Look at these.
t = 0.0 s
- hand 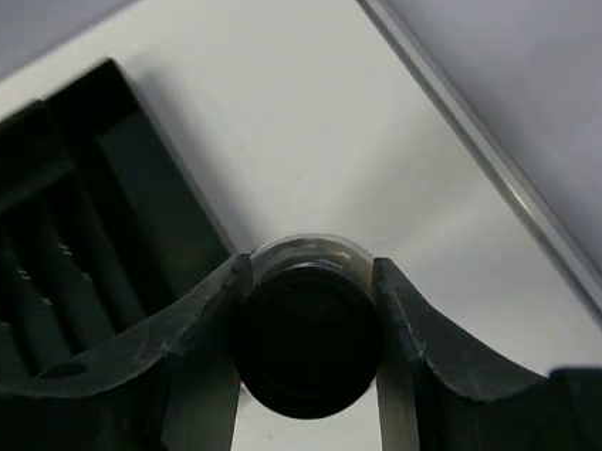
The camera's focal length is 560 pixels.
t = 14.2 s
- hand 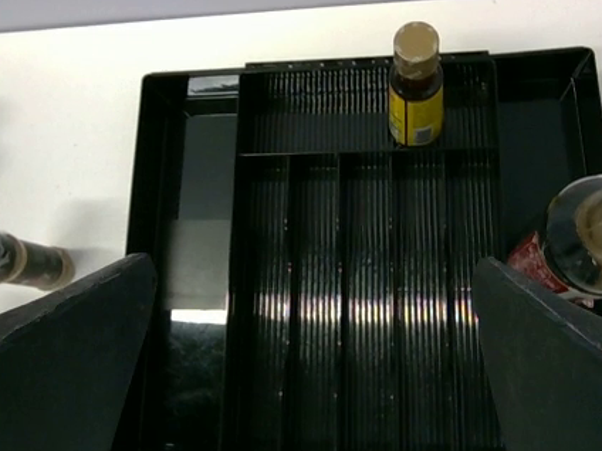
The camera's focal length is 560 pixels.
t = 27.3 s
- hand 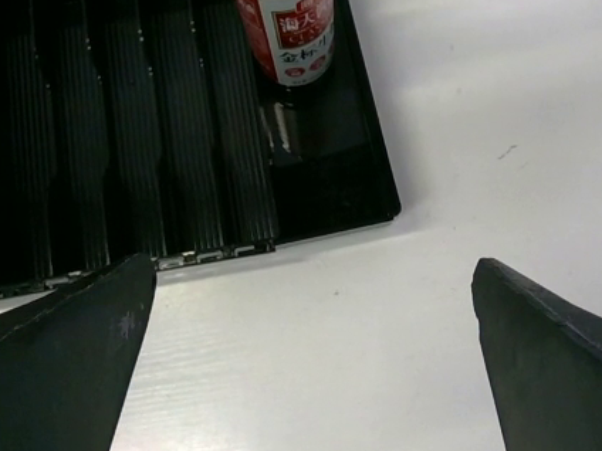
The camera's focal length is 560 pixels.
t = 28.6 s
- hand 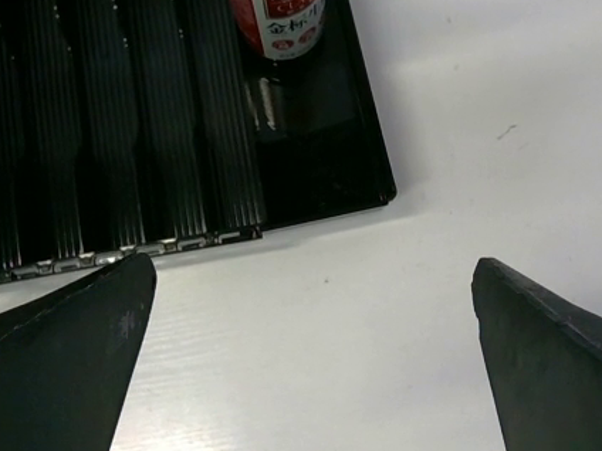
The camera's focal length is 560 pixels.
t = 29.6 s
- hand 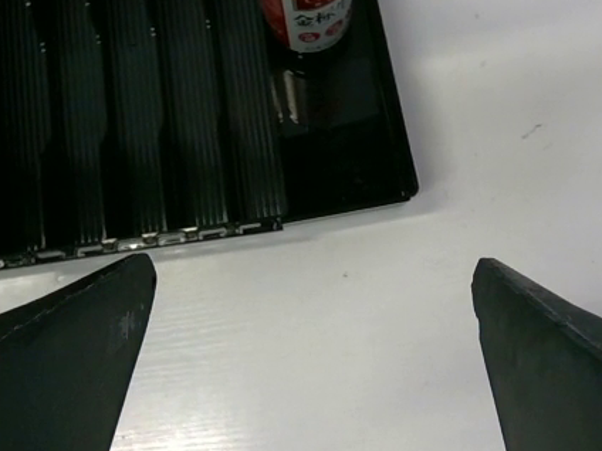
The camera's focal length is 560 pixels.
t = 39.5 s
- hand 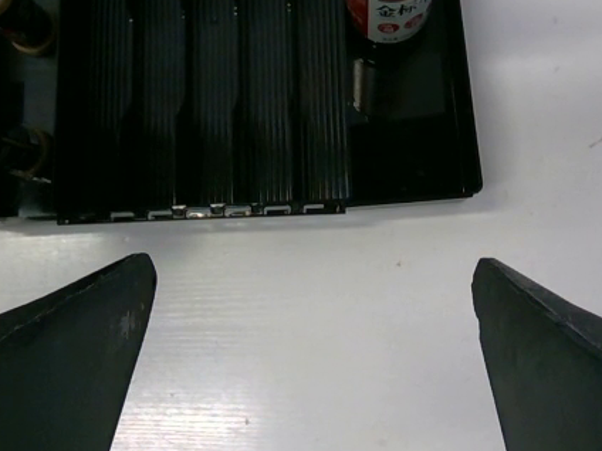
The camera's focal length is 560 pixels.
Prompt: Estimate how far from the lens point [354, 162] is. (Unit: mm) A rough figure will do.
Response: Roughly 429 mm from the viewpoint.

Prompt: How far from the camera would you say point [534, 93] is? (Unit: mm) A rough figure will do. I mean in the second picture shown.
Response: The camera is 474 mm from point [534, 93].

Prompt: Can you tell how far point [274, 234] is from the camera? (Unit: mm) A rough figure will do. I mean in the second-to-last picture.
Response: Point [274, 234] sits about 422 mm away.

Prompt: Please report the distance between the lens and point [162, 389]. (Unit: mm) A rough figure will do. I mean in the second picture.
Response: 479 mm.

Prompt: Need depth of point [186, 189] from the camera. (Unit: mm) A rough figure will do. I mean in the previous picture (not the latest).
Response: 422 mm, roughly.

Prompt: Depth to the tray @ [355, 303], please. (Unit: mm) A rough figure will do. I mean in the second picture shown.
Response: Looks like 462 mm.

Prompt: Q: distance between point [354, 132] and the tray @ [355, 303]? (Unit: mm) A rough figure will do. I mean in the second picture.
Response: Straight line: 148 mm.

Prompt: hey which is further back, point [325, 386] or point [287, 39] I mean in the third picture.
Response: I think point [325, 386].

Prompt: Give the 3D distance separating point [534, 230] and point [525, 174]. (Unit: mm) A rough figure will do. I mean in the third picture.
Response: roughly 46 mm

